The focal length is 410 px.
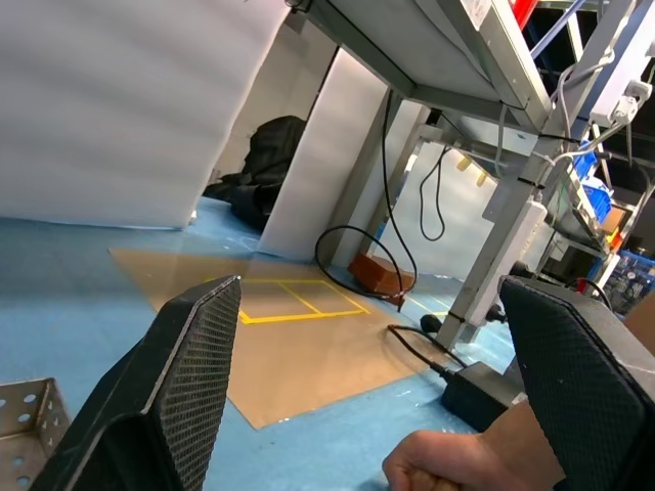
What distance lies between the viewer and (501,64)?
0.462 metres

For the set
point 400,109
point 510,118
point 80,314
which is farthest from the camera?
point 400,109

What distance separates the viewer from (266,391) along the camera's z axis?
39.8 centimetres

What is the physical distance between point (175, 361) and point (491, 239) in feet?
2.203

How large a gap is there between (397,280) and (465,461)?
56.2cm

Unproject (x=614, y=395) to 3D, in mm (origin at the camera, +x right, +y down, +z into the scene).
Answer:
(47, 24, 63)

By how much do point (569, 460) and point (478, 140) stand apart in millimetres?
985

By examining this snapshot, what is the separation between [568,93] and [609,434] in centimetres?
70.4

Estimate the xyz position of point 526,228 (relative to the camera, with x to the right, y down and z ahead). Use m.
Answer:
(0.325, -0.026, 0.635)

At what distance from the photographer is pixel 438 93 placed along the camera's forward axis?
29.82 inches

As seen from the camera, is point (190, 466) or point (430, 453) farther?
point (430, 453)

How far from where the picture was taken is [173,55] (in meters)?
0.553

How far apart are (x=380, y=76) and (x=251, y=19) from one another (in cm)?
24.8

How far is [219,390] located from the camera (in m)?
0.085

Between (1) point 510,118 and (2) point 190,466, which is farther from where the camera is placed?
(1) point 510,118

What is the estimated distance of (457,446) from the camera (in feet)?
1.082

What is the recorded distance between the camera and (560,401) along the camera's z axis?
7.6 centimetres

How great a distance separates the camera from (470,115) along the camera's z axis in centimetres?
71.8

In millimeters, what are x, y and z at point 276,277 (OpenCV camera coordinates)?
(-84, 60, 730)

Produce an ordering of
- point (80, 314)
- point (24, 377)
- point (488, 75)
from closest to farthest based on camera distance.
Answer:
point (24, 377) → point (80, 314) → point (488, 75)

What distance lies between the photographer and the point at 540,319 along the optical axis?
0.279 ft

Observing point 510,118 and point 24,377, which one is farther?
point 510,118

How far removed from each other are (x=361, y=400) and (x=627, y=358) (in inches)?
16.45
